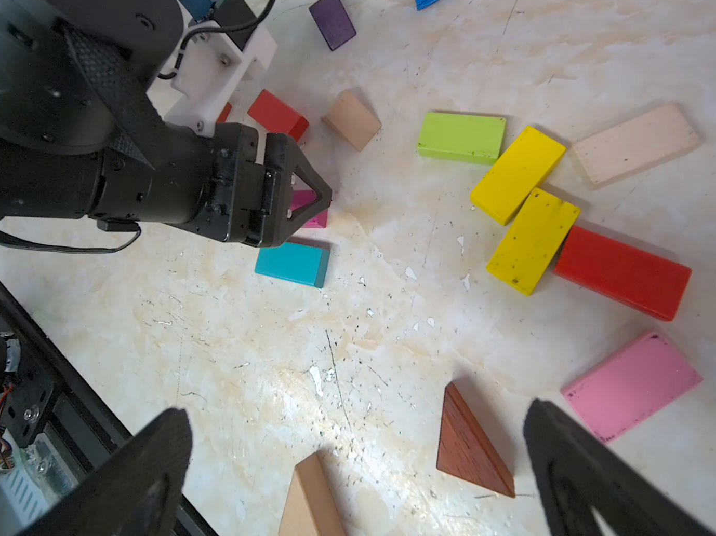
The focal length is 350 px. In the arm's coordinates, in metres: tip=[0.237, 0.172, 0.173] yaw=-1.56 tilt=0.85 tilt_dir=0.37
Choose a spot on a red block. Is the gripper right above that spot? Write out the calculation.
Red block: pixel (640, 279)
Spot straight below the gripper: (444, 381)
Gap right in the picture: about 0.116 m
Gap up in the picture: about 0.056 m
Picture right, in the arm's axes = (cos(yaw), sin(yaw)) = (cos(-1.56), sin(-1.56)) = (0.011, -1.000)
Picture up, in the arm's axes = (-sin(yaw), cos(yaw)) = (1.000, 0.011)
Move = gap right * picture right + gap up * picture up = 0.116 * (0.011, -1.000) + 0.056 * (1.000, 0.011) = (0.057, -0.115) m
Goal = tip + move = (0.237, 0.172) + (0.057, -0.115) = (0.294, 0.057) m
Length of the move = sqrt(0.057^2 + (-0.115)^2) = 0.128 m
Lined up (within 0.02 m)? 0.128 >= 0.02, so no
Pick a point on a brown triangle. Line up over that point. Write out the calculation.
Brown triangle: pixel (470, 461)
Spot straight below the gripper: (444, 381)
Gap right in the picture: about 0.016 m
Gap up in the picture: about -0.036 m
Picture right, in the arm's axes = (cos(yaw), sin(yaw)) = (cos(-1.56), sin(-1.56)) = (0.011, -1.000)
Picture up, in the arm's axes = (-sin(yaw), cos(yaw)) = (1.000, 0.011)
Move = gap right * picture right + gap up * picture up = 0.016 * (0.011, -1.000) + (-0.036) * (1.000, 0.011) = (-0.036, -0.016) m
Goal = tip + move = (0.237, 0.172) + (-0.036, -0.016) = (0.201, 0.156) m
Length of the move = sqrt((-0.036)^2 + (-0.016)^2) = 0.039 m
Lined up to begin with (within 0.02 m)? 0.039 >= 0.02, so no
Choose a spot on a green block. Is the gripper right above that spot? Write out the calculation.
Green block: pixel (456, 136)
Spot straight below the gripper: (444, 381)
Gap right in the picture: about 0.023 m
Gap up in the picture: about 0.160 m
Picture right, in the arm's axes = (cos(yaw), sin(yaw)) = (cos(-1.56), sin(-1.56)) = (0.011, -1.000)
Picture up, in the arm's axes = (-sin(yaw), cos(yaw)) = (1.000, 0.011)
Move = gap right * picture right + gap up * picture up = 0.023 * (0.011, -1.000) + 0.160 * (1.000, 0.011) = (0.160, -0.021) m
Goal = tip + move = (0.237, 0.172) + (0.160, -0.021) = (0.397, 0.151) m
Length of the move = sqrt(0.160^2 + (-0.021)^2) = 0.161 m
Lined up (within 0.02 m)? 0.161 >= 0.02, so no
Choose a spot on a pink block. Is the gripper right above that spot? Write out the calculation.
Pink block: pixel (647, 374)
Spot straight below the gripper: (444, 381)
Gap right in the picture: about 0.109 m
Gap up in the picture: about 0.008 m
Picture right, in the arm's axes = (cos(yaw), sin(yaw)) = (cos(-1.56), sin(-1.56)) = (0.011, -1.000)
Picture up, in the arm's axes = (-sin(yaw), cos(yaw)) = (1.000, 0.011)
Move = gap right * picture right + gap up * picture up = 0.109 * (0.011, -1.000) + 0.008 * (1.000, 0.011) = (0.009, -0.109) m
Goal = tip + move = (0.237, 0.172) + (0.009, -0.109) = (0.246, 0.063) m
Length of the move = sqrt(0.009^2 + (-0.109)^2) = 0.109 m
Lined up (within 0.02 m)? 0.109 >= 0.02, so no
